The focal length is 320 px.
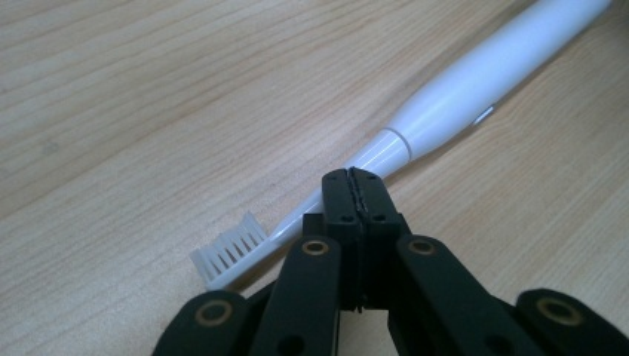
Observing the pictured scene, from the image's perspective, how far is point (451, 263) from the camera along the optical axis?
2.59 inches

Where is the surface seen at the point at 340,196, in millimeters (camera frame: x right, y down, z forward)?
(7, 5, 86)

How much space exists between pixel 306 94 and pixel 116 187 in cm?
8.1

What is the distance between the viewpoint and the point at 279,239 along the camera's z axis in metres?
0.10

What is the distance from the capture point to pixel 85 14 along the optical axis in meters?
0.14

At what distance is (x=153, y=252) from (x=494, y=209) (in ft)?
0.43

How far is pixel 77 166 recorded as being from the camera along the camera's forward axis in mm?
114

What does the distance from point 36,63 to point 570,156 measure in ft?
0.75

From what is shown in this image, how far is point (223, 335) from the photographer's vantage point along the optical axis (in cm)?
5.2

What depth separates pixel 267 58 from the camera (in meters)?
0.14

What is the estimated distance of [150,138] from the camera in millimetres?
122

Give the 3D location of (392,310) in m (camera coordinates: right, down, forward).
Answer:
(0.019, 0.032, 0.078)

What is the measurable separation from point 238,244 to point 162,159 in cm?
4.3

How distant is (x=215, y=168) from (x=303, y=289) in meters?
0.07

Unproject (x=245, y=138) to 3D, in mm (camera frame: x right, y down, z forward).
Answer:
(-27, -16, 127)

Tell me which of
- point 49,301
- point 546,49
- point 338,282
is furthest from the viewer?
point 546,49

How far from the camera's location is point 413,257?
68mm

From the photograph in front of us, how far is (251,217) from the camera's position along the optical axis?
11.6 cm

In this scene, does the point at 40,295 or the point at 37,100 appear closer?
the point at 40,295

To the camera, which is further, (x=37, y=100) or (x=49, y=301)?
(x=37, y=100)

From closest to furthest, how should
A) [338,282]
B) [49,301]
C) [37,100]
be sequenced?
[338,282] < [49,301] < [37,100]

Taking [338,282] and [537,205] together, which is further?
[537,205]

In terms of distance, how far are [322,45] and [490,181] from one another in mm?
95
